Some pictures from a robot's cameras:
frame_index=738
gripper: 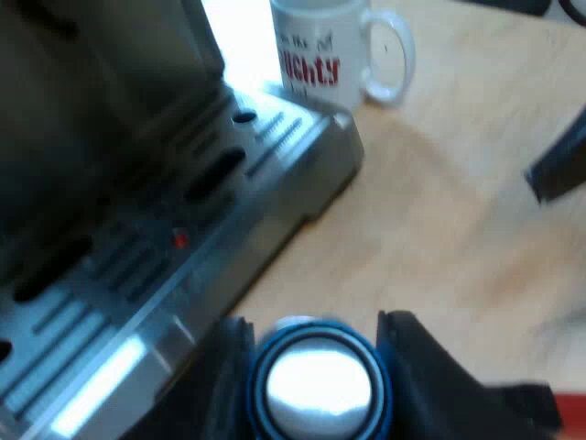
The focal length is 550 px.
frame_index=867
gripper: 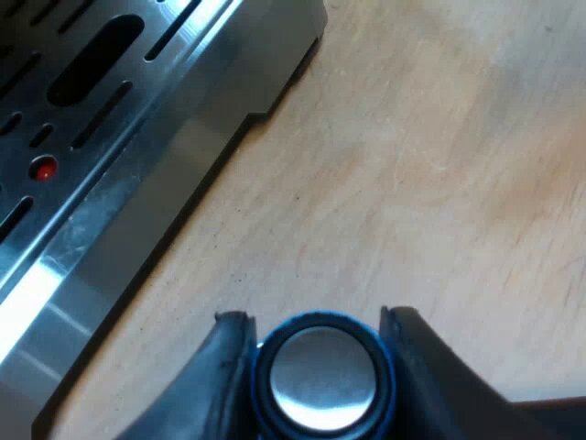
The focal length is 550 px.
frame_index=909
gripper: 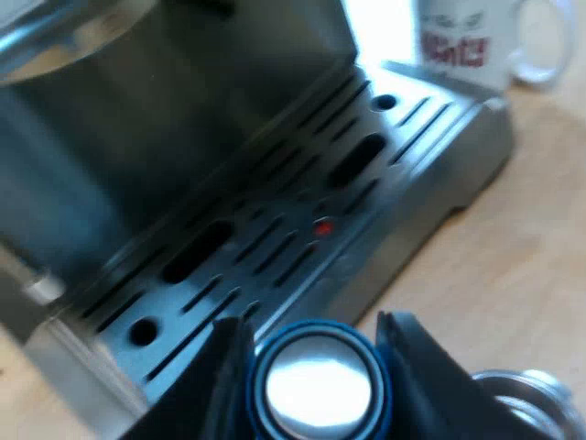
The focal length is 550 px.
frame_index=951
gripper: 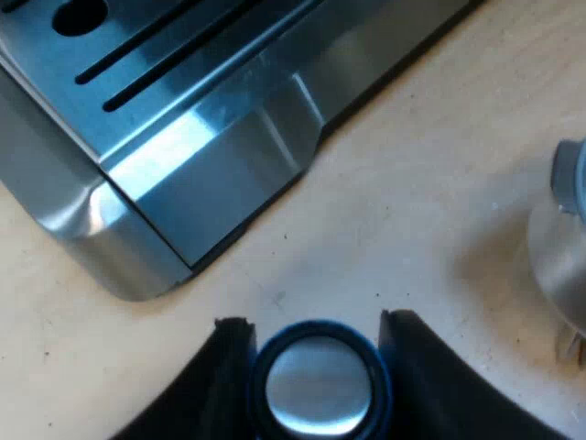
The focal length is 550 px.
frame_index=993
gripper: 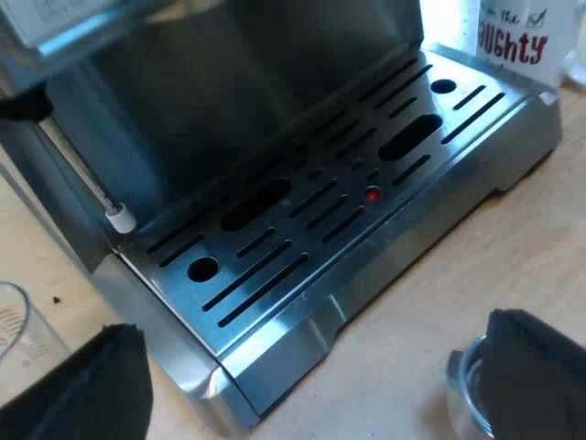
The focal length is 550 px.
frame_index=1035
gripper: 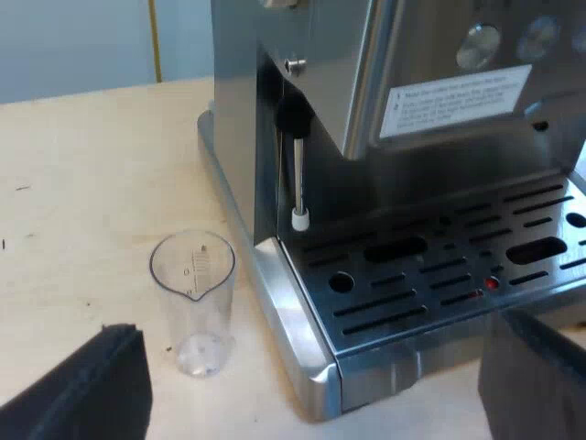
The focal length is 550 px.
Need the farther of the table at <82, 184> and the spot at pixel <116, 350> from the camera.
The table at <82, 184> is deeper.
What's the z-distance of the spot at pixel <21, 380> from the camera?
15.8 in from the camera.
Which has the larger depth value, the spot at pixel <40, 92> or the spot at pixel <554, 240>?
I think the spot at pixel <40, 92>.
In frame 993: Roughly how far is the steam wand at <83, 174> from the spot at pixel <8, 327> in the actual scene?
Somewhere around 3.5 in.
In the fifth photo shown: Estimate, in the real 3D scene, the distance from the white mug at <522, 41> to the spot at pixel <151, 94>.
My estimate is 11.5 in.
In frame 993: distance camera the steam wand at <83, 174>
The depth is 11.8 in.
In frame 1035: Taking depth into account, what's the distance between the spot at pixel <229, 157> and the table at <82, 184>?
Straight line: 7.1 in.
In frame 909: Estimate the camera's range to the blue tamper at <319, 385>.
3.6 in.
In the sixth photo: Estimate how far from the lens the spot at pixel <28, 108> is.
I'd estimate 24.2 in.
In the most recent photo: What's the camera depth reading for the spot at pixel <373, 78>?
Maybe 8.8 in.
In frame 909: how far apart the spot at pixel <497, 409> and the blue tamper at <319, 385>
It comes to 1.1 in.
